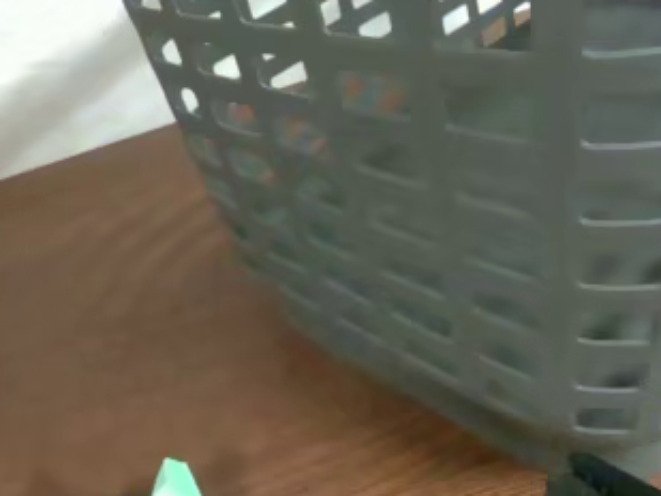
Give the depth of the spot at pixel (304, 375) relative to the camera. -> 34.1 cm
Quick one: the spot at pixel (497, 390) or the spot at pixel (488, 462), which is farther out from the camera? -> the spot at pixel (488, 462)
the depth at the spot at pixel (298, 251)? -> 28.2 cm
